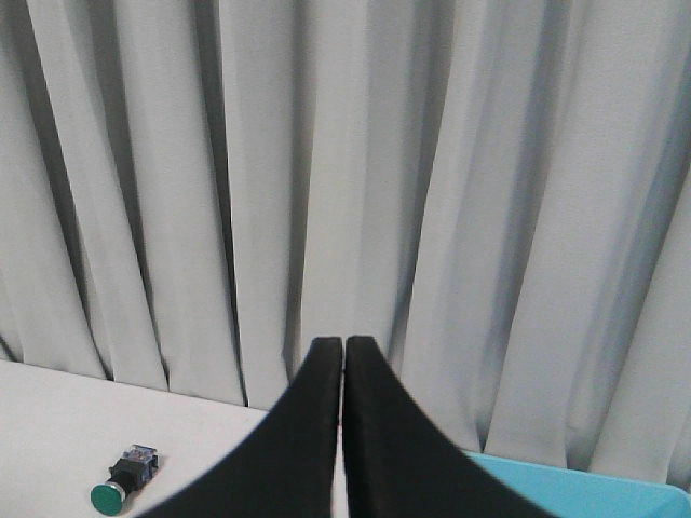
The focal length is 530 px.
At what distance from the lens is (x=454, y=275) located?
0.571m

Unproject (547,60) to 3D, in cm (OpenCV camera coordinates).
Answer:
(18.6, -16.8, 48.4)

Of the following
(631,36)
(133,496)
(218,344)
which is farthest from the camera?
(218,344)

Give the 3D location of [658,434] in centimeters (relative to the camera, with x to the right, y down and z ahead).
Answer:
(34.6, 20.6, 58.7)

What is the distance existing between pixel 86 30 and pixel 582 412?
2.279ft

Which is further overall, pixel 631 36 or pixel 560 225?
pixel 560 225

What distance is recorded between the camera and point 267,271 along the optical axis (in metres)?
0.626

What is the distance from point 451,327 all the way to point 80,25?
0.506 meters

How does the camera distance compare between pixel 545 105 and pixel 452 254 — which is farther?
pixel 452 254

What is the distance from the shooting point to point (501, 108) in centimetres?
49.9

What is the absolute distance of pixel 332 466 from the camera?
68mm

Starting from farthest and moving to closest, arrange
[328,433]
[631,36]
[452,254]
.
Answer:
[452,254] > [631,36] > [328,433]

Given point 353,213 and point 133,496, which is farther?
point 133,496

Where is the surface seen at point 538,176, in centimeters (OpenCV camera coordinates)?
(19.5, -7.0, 53.0)

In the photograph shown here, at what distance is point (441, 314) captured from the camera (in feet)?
1.935

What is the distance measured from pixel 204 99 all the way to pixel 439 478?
1.890ft

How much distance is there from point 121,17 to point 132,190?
202mm

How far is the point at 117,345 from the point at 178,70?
0.408 m

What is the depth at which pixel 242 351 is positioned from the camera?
2.304 feet

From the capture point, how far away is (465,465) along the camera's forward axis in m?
0.068

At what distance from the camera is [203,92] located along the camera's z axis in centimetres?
57.9

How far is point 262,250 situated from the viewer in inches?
24.10

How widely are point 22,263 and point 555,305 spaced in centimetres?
66.8
